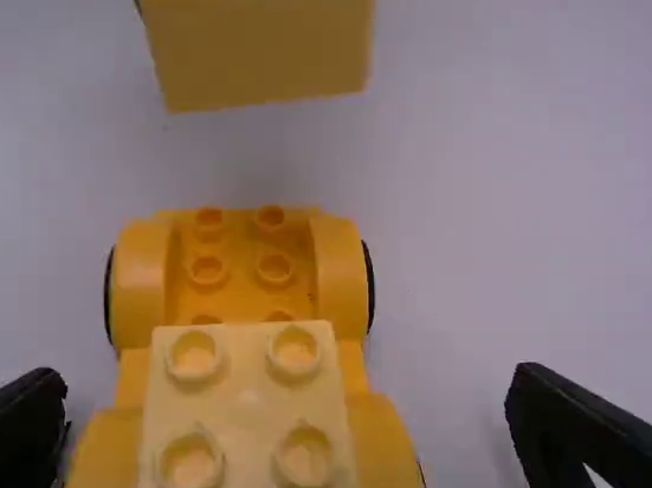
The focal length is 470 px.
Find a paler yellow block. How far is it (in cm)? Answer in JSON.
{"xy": [256, 17], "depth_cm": 6.6}
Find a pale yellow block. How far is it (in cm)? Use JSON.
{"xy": [245, 411], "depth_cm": 7.3}
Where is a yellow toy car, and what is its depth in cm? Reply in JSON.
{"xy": [240, 308], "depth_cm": 10.6}
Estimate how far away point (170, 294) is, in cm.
10.4
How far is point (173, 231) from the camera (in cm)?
11.4
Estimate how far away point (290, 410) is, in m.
0.074
